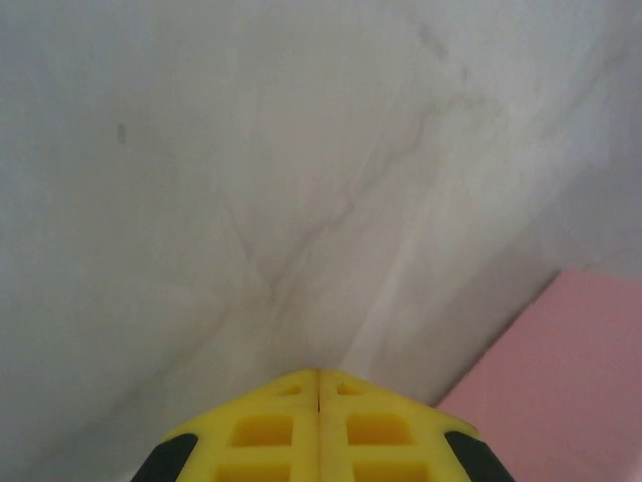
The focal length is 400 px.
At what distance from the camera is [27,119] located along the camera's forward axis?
6.4cm

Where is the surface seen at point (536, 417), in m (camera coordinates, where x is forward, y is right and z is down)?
(0.093, 0.053, 0.042)

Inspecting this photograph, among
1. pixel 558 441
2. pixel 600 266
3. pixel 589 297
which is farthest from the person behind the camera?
pixel 600 266

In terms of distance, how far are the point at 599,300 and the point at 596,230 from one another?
0.101ft

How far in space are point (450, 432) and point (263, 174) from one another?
0.190 ft

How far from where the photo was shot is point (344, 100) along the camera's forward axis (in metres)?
0.084

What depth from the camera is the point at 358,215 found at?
0.091m

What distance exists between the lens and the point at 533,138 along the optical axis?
107mm

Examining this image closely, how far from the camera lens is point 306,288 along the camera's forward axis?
0.089 m

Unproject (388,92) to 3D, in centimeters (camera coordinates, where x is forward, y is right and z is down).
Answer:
(8.8, 1.6, -3.3)

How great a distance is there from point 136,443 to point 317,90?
0.082 meters

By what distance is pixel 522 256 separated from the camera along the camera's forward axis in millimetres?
115

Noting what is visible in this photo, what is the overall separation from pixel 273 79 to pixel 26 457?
8.6cm

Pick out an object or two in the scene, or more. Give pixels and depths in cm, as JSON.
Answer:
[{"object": "box", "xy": [583, 373], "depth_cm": 9.5}]

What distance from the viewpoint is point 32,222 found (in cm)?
6.7

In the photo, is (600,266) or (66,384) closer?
(66,384)

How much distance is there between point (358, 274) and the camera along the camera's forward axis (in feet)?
0.309

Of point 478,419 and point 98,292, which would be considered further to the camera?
point 478,419
